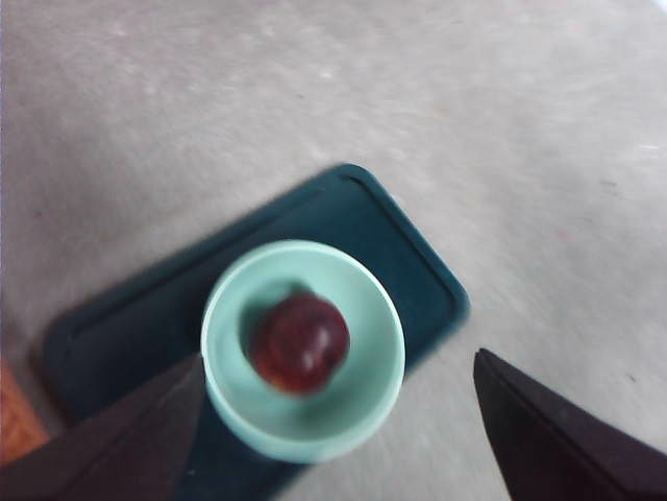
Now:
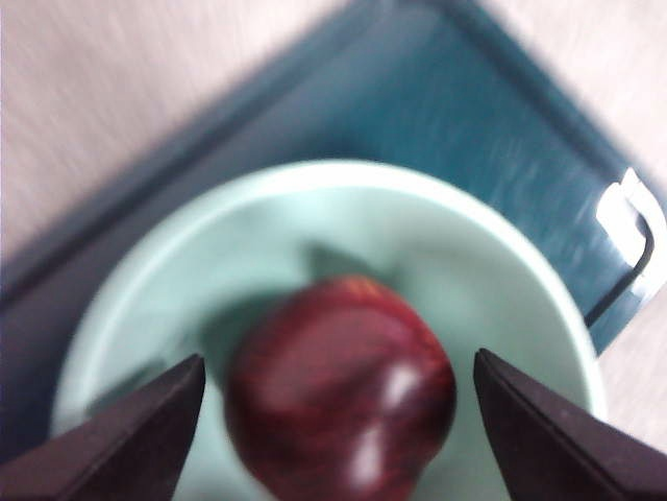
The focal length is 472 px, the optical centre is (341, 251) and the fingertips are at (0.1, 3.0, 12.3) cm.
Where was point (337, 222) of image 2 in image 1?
[308, 270]
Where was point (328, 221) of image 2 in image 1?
[304, 268]
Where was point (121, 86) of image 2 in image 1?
[205, 202]
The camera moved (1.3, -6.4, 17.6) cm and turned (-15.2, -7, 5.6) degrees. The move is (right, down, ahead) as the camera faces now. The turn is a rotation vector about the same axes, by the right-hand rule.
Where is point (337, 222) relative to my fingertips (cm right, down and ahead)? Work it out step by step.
In image 1: (308, 270)
Lens distortion: small
Without the rotation = (308, 270) rotated by (15.2, 7, -5.6) degrees = (362, 143)
Shift in y = 143 - 222 = -79 px
Pixels from centre = 143 - 251 = -108 px
Depth = (focal length × move down - pixels from centre × move ahead) / shift = (472 × (-6.4) - (-108) × 17.6) / (-79) = (-3020.8 - (-1900.8)) / (-79) = -1120 / (-79) = 14.2 cm
Right of the camera = (x - centre x) × depth / focal length = (337 - 341) × 14.2 / 472 = -0.1 cm
Down from the camera = (y - centre y) × depth / focal length = (222 - 251) × 14.2 / 472 = -0.9 cm
Offset = (right, down, depth) - fingertips = (-0.1, -0.9, 14.2) - (0.1, 3.0, 12.3) = (-0.2, -3.9, 1.9) cm
Is that point where the fingertips would close? no
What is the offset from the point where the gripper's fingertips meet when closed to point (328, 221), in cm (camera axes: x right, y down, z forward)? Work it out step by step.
In image 1: (304, 268)
Lens distortion: small
Without the rotation = (304, 268) rotated by (15.2, 7, -5.6) degrees = (357, 142)
Shift in y = 142 - 221 = -79 px
Pixels from centre = 142 - 251 = -109 px
Depth = (focal length × move down - pixels from centre × move ahead) / shift = (472 × (-6.4) - (-109) × 17.6) / (-79) = (-3020.8 - (-1918.4)) / (-79) = -1102.4 / (-79) = 14.0 cm
Right of the camera = (x - centre x) × depth / focal length = (328 - 341) × 14.0 / 472 = -0.4 cm
Down from the camera = (y - centre y) × depth / focal length = (221 - 251) × 14.0 / 472 = -0.9 cm
Offset = (right, down, depth) - fingertips = (-0.4, -0.9, 14.0) - (0.1, 3.0, 12.3) = (-0.5, -3.9, 1.7) cm
Is that point where the fingertips would close? no
